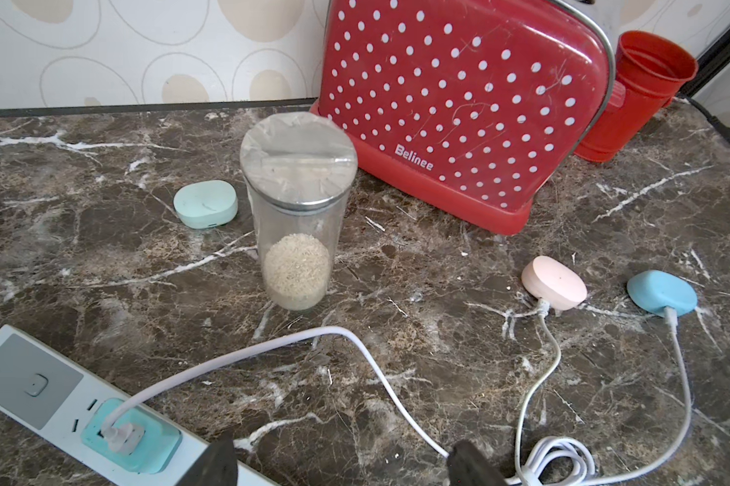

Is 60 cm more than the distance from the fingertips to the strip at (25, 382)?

yes

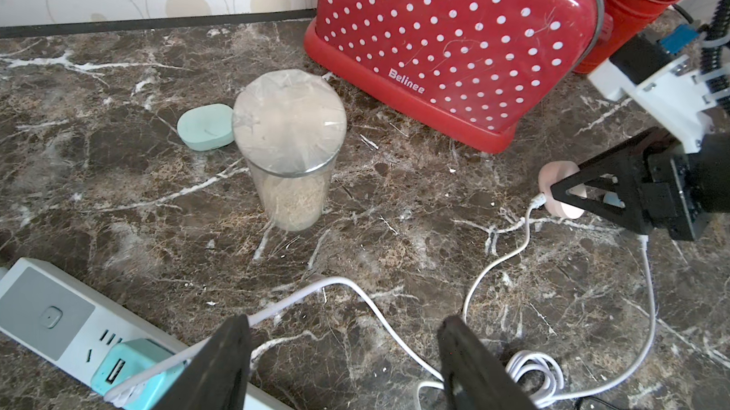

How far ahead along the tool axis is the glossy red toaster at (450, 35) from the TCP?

22.6 cm

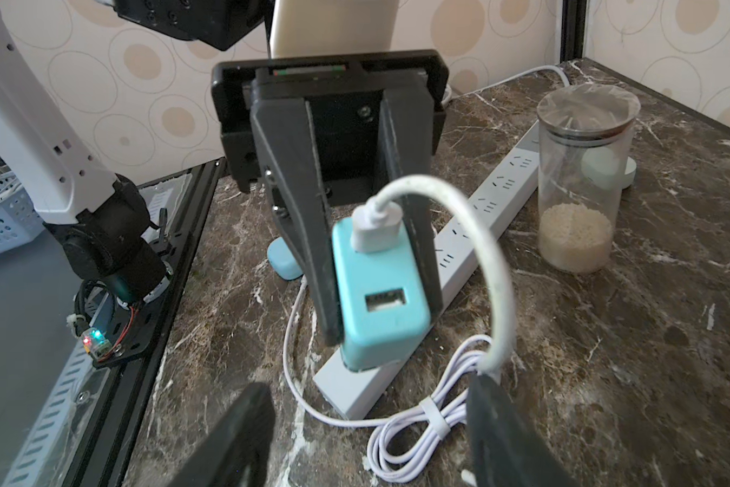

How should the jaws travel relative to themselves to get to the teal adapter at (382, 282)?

0.3 cm right, 1.4 cm up, 2.6 cm forward

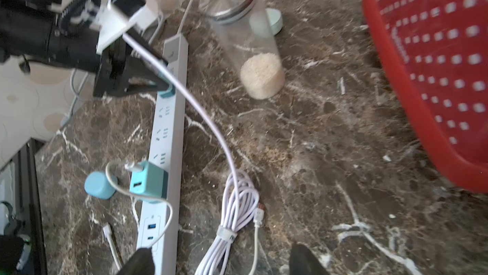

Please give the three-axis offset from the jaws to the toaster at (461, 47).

16.7 cm right, 6.3 cm up, 10.5 cm forward

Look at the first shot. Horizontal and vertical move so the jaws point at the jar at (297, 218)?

2.4 cm left, 2.8 cm up

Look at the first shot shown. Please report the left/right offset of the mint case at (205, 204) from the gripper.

13.0 cm left

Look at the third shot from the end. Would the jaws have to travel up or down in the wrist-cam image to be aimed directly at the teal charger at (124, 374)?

down

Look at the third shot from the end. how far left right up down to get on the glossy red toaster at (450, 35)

9.8 cm right, 6.2 cm up

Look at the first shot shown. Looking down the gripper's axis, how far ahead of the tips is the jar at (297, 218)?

12.1 cm

